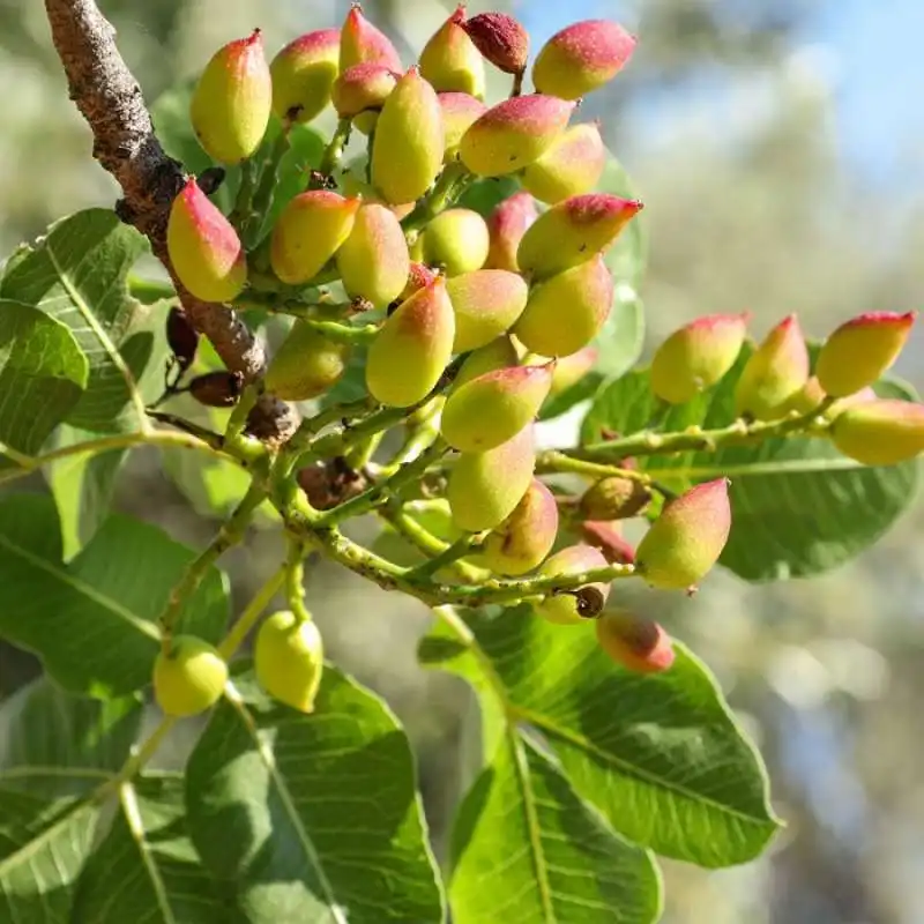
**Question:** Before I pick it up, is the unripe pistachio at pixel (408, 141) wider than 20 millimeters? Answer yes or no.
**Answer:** No

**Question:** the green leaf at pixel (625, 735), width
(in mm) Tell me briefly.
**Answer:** 33 millimeters wide.

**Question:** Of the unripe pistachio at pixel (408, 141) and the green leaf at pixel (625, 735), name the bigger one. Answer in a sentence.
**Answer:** The green leaf comes out bigger.

